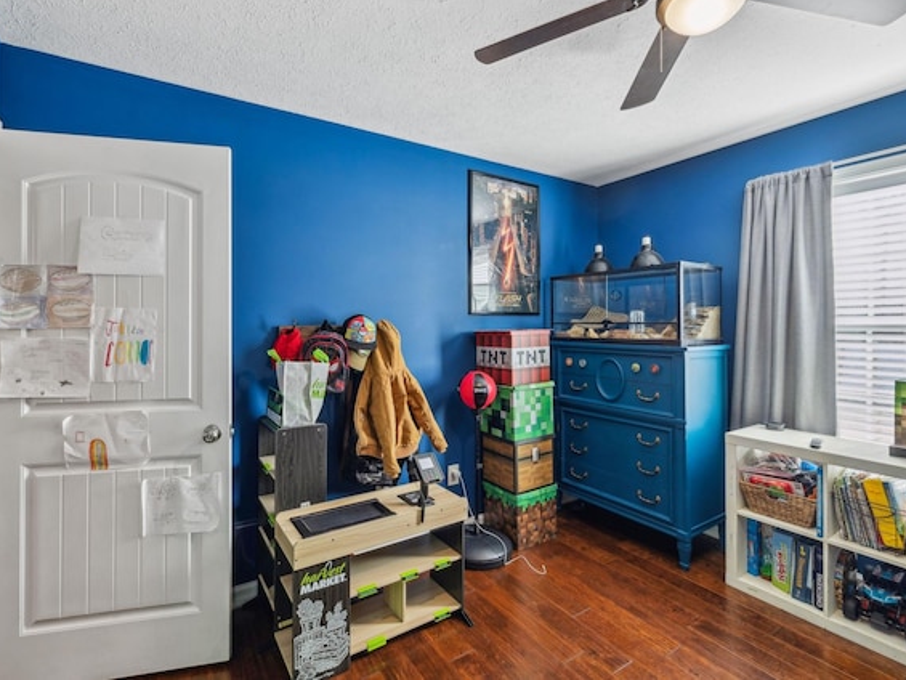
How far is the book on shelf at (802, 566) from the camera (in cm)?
204.7
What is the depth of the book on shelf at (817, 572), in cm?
198.1
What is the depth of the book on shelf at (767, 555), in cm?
220.3
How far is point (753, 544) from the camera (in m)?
2.244
